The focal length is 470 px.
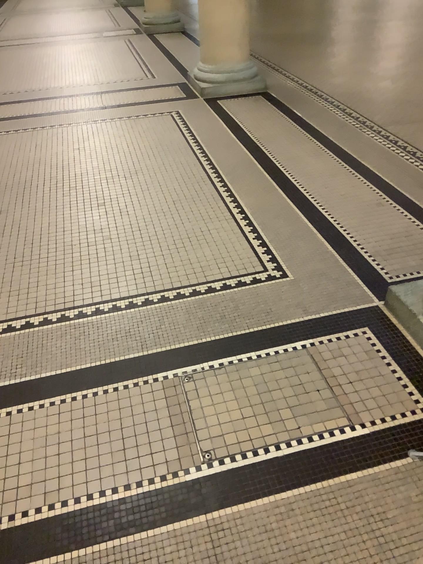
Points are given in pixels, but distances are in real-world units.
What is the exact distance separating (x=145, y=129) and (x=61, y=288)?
2.32m

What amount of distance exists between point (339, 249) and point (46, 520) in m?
1.89

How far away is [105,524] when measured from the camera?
55.5 inches

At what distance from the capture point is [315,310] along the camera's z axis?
2.16m

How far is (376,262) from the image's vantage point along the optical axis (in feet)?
7.98

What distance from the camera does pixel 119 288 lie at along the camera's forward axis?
237cm

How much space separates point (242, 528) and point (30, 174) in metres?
3.03

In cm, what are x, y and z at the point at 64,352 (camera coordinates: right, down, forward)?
(-63, 33, 201)

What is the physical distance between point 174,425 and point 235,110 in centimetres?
366

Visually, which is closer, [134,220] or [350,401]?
[350,401]

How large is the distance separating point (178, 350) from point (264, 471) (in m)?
0.65

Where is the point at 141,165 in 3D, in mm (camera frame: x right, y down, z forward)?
(-537, -855, 3605)

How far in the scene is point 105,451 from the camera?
63.4 inches

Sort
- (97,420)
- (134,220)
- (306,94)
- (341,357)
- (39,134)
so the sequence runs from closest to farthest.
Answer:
(97,420) → (341,357) → (134,220) → (39,134) → (306,94)

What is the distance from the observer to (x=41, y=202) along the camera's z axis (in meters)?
3.17

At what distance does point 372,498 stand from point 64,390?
3.83ft

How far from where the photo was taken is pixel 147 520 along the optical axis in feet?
4.64

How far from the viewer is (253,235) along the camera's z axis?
106 inches

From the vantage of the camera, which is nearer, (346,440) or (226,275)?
(346,440)

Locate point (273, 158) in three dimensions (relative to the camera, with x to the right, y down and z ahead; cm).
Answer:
(48, -90, 359)

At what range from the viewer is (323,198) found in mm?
3043

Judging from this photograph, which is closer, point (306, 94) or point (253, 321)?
point (253, 321)

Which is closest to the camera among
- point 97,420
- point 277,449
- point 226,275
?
point 277,449
